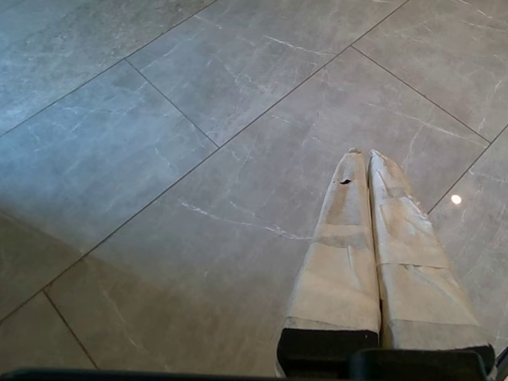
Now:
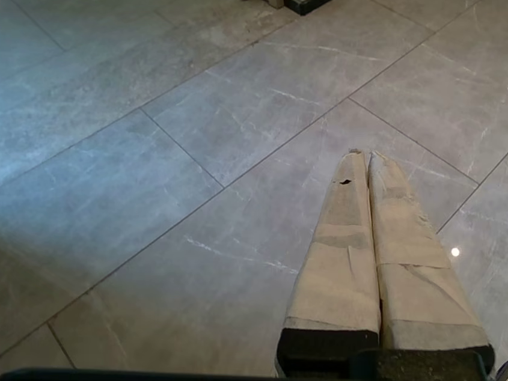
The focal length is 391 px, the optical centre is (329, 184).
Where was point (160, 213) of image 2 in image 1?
[152, 175]
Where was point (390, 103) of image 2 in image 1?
[397, 52]
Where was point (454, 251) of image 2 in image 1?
[462, 215]
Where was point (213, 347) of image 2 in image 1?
[213, 314]
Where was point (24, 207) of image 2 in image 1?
[9, 170]
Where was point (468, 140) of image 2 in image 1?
[480, 94]
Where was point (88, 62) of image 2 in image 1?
[65, 6]
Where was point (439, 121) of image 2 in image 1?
[450, 72]
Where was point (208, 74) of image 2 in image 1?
[197, 20]
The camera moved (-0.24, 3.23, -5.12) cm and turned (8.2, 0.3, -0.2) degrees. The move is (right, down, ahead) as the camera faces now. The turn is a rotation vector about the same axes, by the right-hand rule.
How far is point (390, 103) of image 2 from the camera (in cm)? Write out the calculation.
Same point in image 1: (397, 52)
Lens distortion: small
Corrected for the turn = (397, 52) rotated by (-8.2, -0.3, 0.2) degrees = (393, 112)
Shift in y = 112 - 103 = 9 px, too small to triangulate
Estimated depth ~ 106.1 cm
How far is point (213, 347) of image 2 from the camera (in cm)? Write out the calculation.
Same point in image 1: (213, 314)
Lens distortion: small
Corrected for the turn = (213, 314) rotated by (-8.2, -0.3, 0.2) degrees = (203, 380)
Shift in y = 380 - 347 = 33 px
Pixels from centre = 380 - 184 = 196 px
Depth = (focal length * move down - pixels from centre * move ahead) / shift = (391 * 3.23 - 196 * (-5.12)) / 33 = (1262.93 - (-1003.52)) / 33 = 2266.45 / 33 = 68.7 cm
